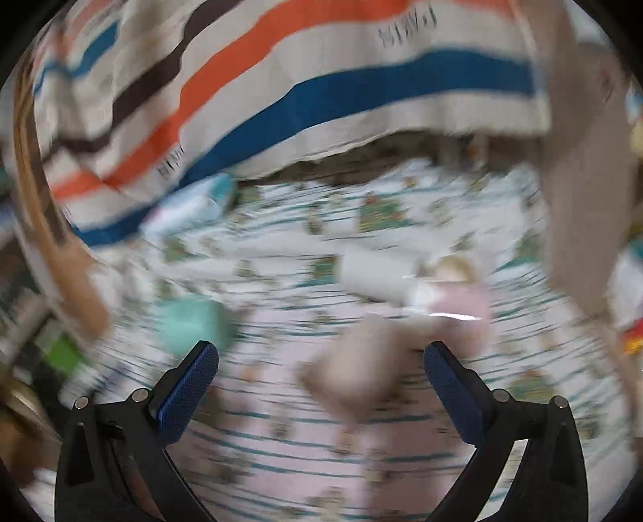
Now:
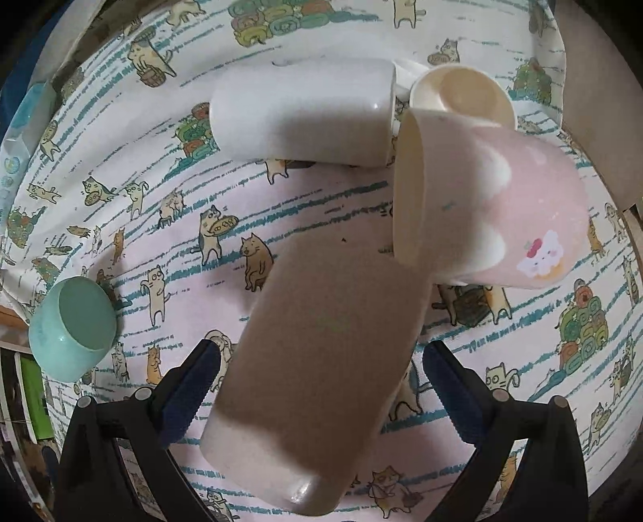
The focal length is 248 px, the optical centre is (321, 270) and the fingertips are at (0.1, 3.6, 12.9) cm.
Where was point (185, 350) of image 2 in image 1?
[282, 367]
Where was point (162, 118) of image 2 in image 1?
[307, 252]
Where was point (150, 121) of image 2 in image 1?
[300, 251]
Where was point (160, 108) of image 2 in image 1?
[308, 246]
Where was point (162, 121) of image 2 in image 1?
[306, 254]
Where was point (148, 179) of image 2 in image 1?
[284, 281]
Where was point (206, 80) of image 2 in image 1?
[337, 243]
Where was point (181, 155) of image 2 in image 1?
[310, 277]
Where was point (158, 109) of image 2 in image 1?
[308, 247]
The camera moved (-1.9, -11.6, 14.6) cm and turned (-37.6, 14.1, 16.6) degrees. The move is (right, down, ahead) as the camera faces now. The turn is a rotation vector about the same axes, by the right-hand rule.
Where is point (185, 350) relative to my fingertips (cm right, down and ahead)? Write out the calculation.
Same point in image 1: (282, 367)
Lens distortion: large, but it mostly cancels out here
With the camera's turn undone = (282, 367) rotated by (37.6, -14.1, -16.6) degrees = (224, 217)
Parallax in y = 217 - 350 = -133 px
Pixels from centre = 217 - 270 = -53 px
Depth = (focal length × move down - pixels from centre × move ahead) / parallax = (248 × (-11.6) - (-53) × 14.6) / (-133) = (-2876.8 - (-773.8)) / (-133) = -2103 / (-133) = 15.8 cm
Right of the camera ≈ -10.1 cm
Down from the camera ≈ 6.0 cm
From the fingertips = (right, down, depth) - fingertips = (-10.1, 6.0, 15.8) - (0.1, 3.6, 12.9) = (-10.2, 2.4, 2.9) cm
Between the fingers? no
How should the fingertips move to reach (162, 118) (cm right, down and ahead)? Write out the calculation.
Same point in image 1: (307, 252)
Lens distortion: too large to triangulate
Estimated depth ≈ 15.0 cm
Right of the camera ≈ -13.8 cm
Down from the camera ≈ -13.2 cm
From the fingertips = (right, down, depth) - fingertips = (-13.8, -13.2, 15.0) - (0.1, 3.6, 12.9) = (-13.9, -16.8, 2.1) cm
Between the fingers? no
